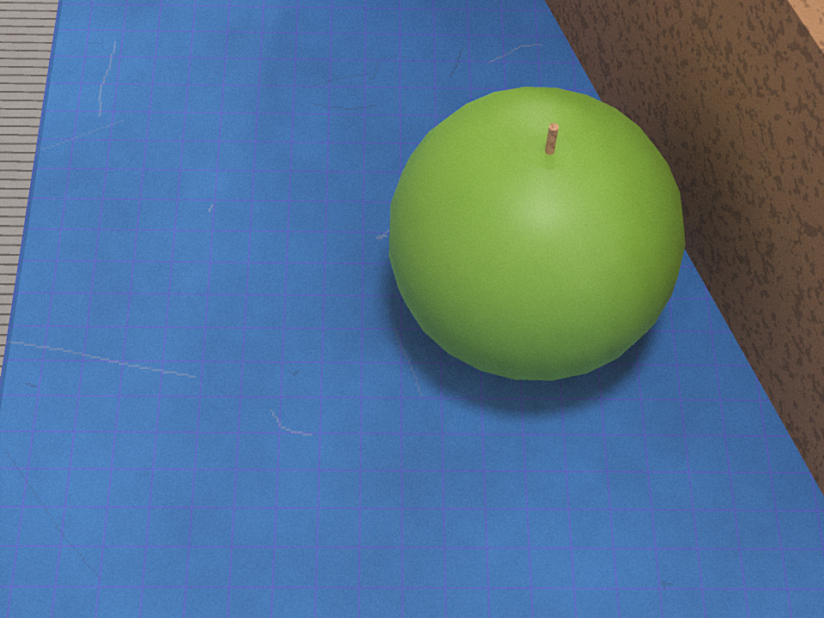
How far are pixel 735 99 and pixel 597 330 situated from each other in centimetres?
7.5

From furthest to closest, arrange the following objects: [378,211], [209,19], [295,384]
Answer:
1. [209,19]
2. [378,211]
3. [295,384]

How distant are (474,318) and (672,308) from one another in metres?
0.089

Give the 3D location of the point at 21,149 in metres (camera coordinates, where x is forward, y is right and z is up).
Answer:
(1.569, -0.403, 0.164)

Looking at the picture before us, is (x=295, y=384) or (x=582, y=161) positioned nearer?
(x=582, y=161)

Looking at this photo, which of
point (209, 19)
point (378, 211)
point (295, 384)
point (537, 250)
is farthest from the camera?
point (209, 19)

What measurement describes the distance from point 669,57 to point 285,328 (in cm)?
14.0

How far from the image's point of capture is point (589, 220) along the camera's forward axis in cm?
39.4

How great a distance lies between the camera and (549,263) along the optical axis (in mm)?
392

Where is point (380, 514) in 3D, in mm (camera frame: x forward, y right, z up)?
(427, -9, -58)

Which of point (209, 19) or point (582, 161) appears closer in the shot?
point (582, 161)

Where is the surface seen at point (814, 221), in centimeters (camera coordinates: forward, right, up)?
(39.2, 10.4, 2.2)

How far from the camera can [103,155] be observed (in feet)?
1.610

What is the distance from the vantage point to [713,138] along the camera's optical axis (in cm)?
43.5

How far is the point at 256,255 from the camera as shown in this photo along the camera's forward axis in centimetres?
47.2

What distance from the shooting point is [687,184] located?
1.515 ft

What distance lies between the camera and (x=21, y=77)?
1620 millimetres

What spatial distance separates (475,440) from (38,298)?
140mm

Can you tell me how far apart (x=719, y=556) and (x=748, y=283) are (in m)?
0.079

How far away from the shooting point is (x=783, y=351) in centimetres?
43.2

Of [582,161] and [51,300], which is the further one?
[51,300]

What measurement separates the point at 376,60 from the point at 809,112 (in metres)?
0.180

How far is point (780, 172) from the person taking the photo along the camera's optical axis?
402 mm
